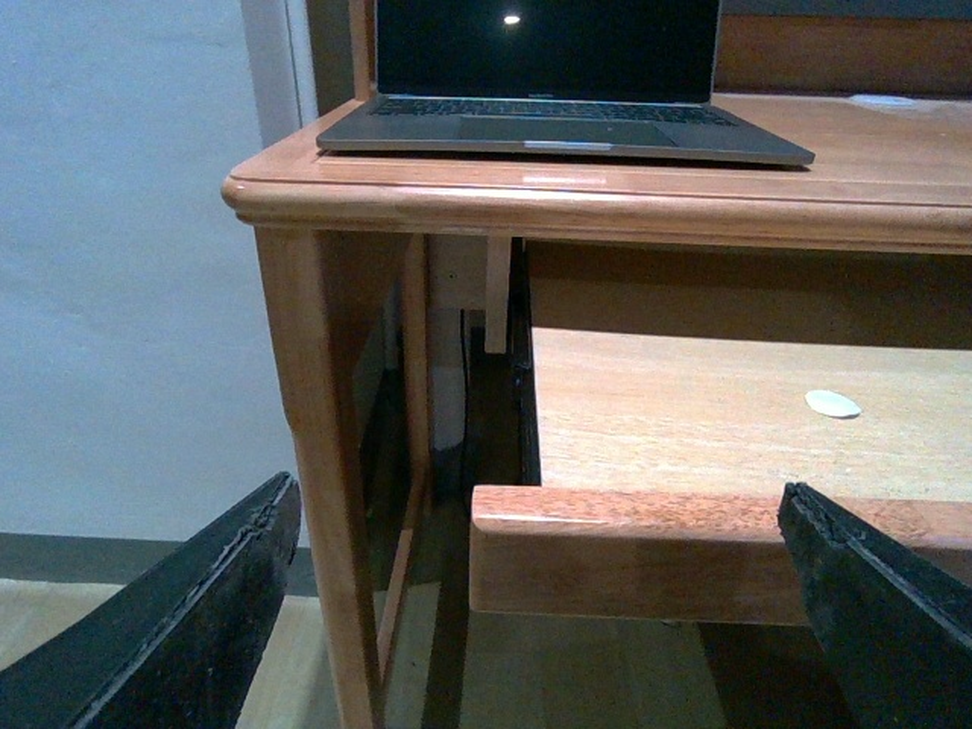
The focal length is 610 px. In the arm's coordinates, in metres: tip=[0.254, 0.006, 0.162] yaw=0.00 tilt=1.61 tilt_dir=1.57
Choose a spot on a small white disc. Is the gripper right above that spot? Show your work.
Small white disc: pixel (828, 403)
Where the gripper would land: below the image
Offset right in the image ≈ 0.160 m
Offset up in the image ≈ 0.171 m
Image right, in the arm's axes = (cos(yaw), sin(yaw)) = (cos(0.00), sin(0.00)) = (1.000, 0.000)
Image up, in the arm's axes = (-sin(yaw), cos(yaw)) = (0.000, 1.000)
Move = offset right × image right + offset up × image up = 0.160 × (1.000, 0.000) + 0.171 × (0.000, 1.000) = (0.160, 0.171) m
Target = tip + move = (0.254, 0.006) + (0.160, 0.171) = (0.414, 0.177) m
Distance to move = √(0.160² + 0.171²) = 0.234 m
Lined up (within 0.02 m)? 0.234 ≥ 0.02, so no
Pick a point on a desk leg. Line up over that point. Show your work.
Desk leg: pixel (301, 266)
Where the gripper would land: below the image
Offset right in the image ≈ -0.110 m
Offset up in the image ≈ 0.246 m
Image right, in the arm's axes = (cos(yaw), sin(yaw)) = (cos(0.00), sin(0.00)) = (1.000, 0.000)
Image up, in the arm's axes = (-sin(yaw), cos(yaw)) = (0.000, 1.000)
Move = offset right × image right + offset up × image up = -0.110 × (1.000, 0.000) + 0.246 × (0.000, 1.000) = (-0.110, 0.246) m
Target = tip + move = (0.254, 0.006) + (-0.110, 0.246) = (0.144, 0.252) m
Distance to move = √((-0.110)² + 0.246²) = 0.269 m
Lined up to begin with (within 0.02 m)? 0.269 ≥ 0.02, so no
